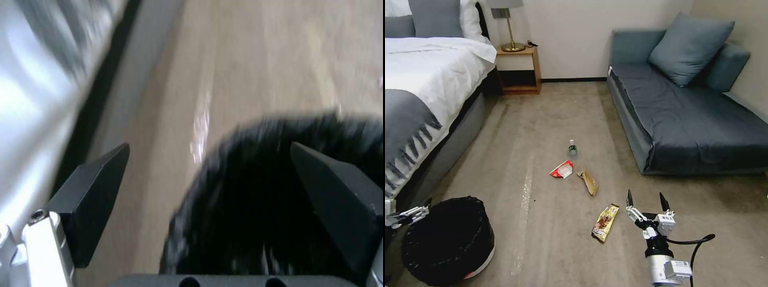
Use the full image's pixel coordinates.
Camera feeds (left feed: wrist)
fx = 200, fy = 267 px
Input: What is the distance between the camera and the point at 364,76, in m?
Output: Around 0.53 m.
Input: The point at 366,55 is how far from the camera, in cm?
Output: Around 56 cm.
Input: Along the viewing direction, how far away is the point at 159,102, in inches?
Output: Around 23 in.
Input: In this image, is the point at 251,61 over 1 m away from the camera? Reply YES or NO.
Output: NO.
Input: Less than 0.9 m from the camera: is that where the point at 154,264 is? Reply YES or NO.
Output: YES.
